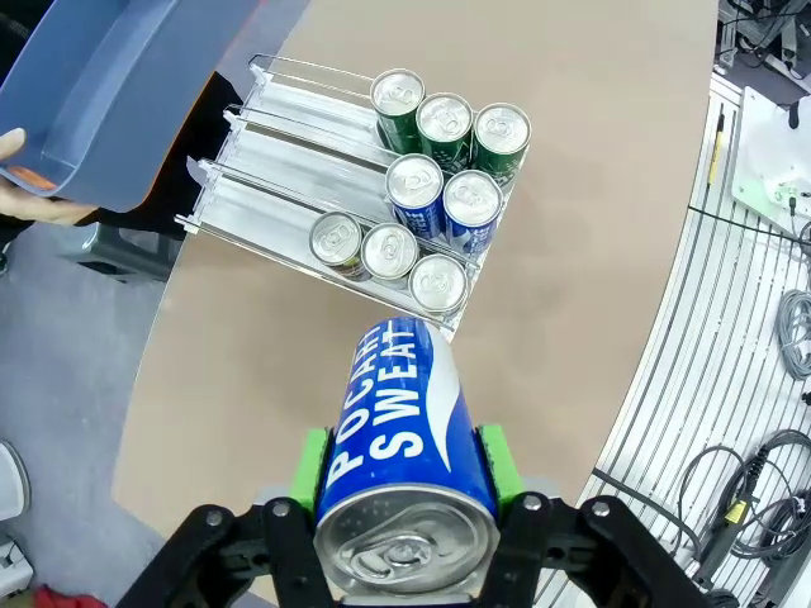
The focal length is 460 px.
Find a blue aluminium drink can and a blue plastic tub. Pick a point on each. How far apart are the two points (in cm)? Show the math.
Blue aluminium drink can: pixel (474, 196), depth ≈ 38.3 cm
Blue plastic tub: pixel (103, 88), depth ≈ 35.3 cm
Difference across the image ≈ 39.0 cm
Depth difference = 38.3 − 35.3 = 3.0 cm
Distance = √(difference across the image² + depth difference²) = √(39.0² + 3.0²) = 39.1 cm
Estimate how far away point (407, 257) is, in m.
0.403
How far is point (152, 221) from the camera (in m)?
0.721
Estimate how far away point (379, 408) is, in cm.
13.0
